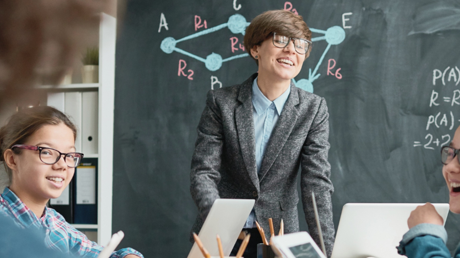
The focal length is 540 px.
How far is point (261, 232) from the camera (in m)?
1.478
